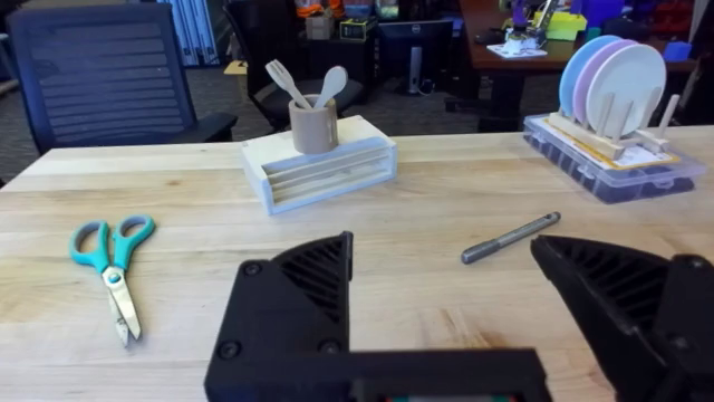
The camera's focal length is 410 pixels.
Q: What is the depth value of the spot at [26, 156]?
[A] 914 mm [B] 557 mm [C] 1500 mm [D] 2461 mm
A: [D] 2461 mm
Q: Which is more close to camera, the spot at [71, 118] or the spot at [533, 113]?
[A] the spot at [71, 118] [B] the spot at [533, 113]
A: [A] the spot at [71, 118]
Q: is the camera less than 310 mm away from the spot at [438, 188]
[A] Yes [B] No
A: [B] No
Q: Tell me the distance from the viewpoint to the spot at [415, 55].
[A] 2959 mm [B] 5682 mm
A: [A] 2959 mm
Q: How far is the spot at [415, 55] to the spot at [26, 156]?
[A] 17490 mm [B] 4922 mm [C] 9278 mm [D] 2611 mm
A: [D] 2611 mm
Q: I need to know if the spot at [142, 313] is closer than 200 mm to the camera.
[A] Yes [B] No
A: [B] No
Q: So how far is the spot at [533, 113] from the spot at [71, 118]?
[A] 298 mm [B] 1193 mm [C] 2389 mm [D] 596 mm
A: [C] 2389 mm
